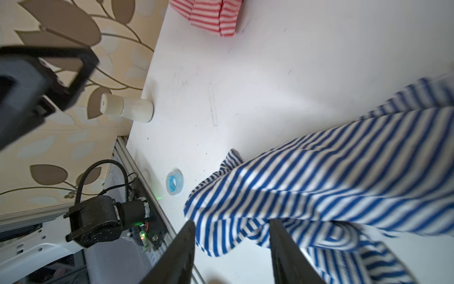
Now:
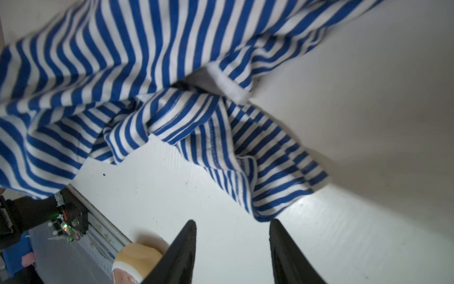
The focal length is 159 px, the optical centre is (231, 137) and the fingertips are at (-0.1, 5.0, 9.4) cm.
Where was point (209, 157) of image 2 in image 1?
[343, 276]
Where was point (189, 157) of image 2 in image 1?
[320, 265]
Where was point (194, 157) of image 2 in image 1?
[327, 268]
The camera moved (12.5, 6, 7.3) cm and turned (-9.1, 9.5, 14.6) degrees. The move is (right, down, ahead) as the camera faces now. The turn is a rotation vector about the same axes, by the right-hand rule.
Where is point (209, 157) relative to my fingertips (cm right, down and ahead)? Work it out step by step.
In image 1: (343, 276)
Lens distortion: small
Without the rotation = (343, 276) rotated by (9.1, -9.5, -14.6) degrees = (321, 204)
Disparity in x = 321 - 209 = 112 px
Pixels from centre = 321 - 231 = 90 px
Depth = (focal length * move right - pixels from centre * move ahead) / disparity = (159 * 12.5 - 90 * 7.3) / 112 = (1987.5 - 657) / 112 = 1330.5 / 112 = 11.9 cm
Right of the camera = (x - centre x) * depth / focal length = (209 - 231) * 11.9 / 159 = -1.6 cm
Down from the camera = (y - centre y) * depth / focal length = (157 - 137) * 11.9 / 159 = 1.5 cm
Offset = (right, down, depth) - fingertips = (-1.6, 1.5, 11.9) - (-0.1, 5.0, 9.4) = (-1.5, -3.5, 2.5) cm
Between the fingers? no
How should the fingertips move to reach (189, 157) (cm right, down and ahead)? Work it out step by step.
In image 1: (320, 265)
Lens distortion: small
Without the rotation = (320, 265) rotated by (9.1, -9.5, -14.6) degrees = (303, 202)
Disparity in x = 303 - 189 = 114 px
Pixels from centre = 303 - 231 = 72 px
Depth = (focal length * move right - pixels from centre * move ahead) / disparity = (159 * 12.5 - 72 * 7.3) / 114 = (1987.5 - 525.6) / 114 = 1461.9 / 114 = 12.8 cm
Right of the camera = (x - centre x) * depth / focal length = (189 - 231) * 12.8 / 159 = -3.4 cm
Down from the camera = (y - centre y) * depth / focal length = (157 - 137) * 12.8 / 159 = 1.6 cm
Offset = (right, down, depth) - fingertips = (-3.4, 1.6, 12.8) - (-0.1, 5.0, 9.4) = (-3.3, -3.4, 3.4) cm
Between the fingers? no
